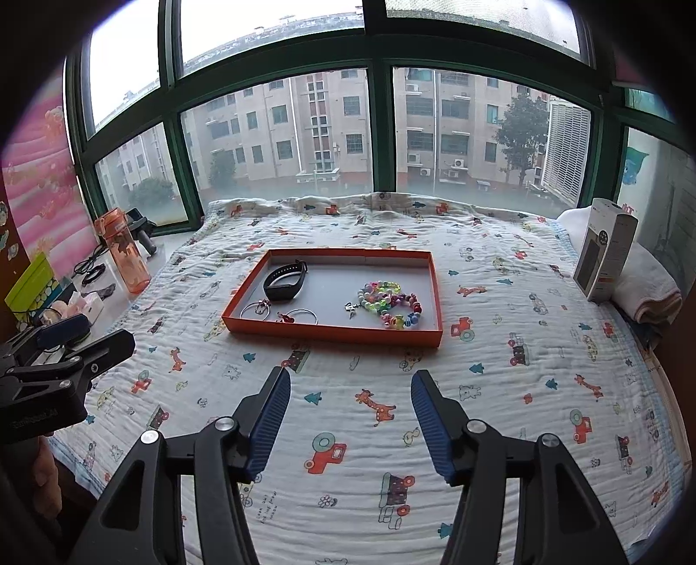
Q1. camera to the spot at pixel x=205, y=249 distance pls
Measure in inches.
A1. ~23.0 in

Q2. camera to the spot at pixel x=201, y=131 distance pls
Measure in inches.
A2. ~23.0 in

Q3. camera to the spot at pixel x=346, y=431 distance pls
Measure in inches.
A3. ~9.8 in

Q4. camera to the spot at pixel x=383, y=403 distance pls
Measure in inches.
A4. ~10.6 in

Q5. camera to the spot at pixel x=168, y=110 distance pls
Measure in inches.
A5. ~19.9 in

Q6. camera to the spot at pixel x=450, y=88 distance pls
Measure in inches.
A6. ~17.7 in

